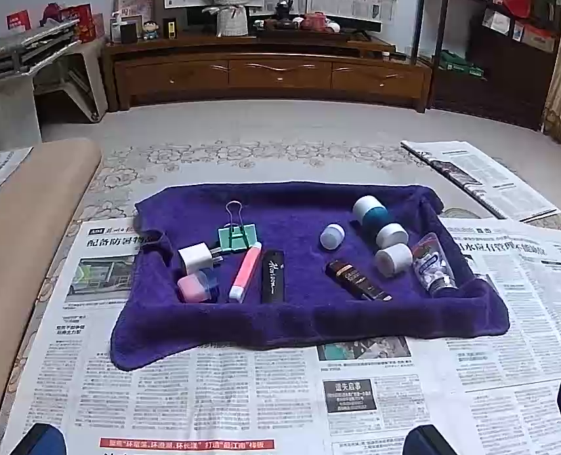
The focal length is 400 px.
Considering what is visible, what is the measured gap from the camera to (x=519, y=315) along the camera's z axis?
0.399 meters

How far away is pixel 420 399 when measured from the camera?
0.306 meters

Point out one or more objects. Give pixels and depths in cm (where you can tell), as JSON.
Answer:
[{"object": "brown tube", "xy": [358, 280], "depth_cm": 40.0}, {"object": "clear tube", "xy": [434, 264]}, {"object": "purple towel", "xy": [308, 316], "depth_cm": 33.6}, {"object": "black case", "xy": [273, 278], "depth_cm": 39.3}, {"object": "pink eraser", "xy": [197, 287], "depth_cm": 36.8}, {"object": "teal-and-white jar", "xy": [371, 212], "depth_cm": 46.6}]

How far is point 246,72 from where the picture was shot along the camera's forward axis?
2102mm

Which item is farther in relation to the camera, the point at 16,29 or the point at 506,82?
the point at 506,82

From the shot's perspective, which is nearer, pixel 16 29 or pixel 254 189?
pixel 254 189

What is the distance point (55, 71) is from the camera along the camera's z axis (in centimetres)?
182.6

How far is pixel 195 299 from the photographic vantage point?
14.36 inches

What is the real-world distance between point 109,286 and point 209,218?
0.486ft

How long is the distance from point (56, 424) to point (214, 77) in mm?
2086

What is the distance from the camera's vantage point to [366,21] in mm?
2143

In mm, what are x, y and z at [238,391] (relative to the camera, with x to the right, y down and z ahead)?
(-32, 130, 301)

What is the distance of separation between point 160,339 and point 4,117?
1.388 m

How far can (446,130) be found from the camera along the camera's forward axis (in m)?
2.145

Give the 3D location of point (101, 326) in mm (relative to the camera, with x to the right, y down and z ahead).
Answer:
(-170, 89, 347)

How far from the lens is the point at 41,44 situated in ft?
3.942

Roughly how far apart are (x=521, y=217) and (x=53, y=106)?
233.9cm

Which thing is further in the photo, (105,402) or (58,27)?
(58,27)
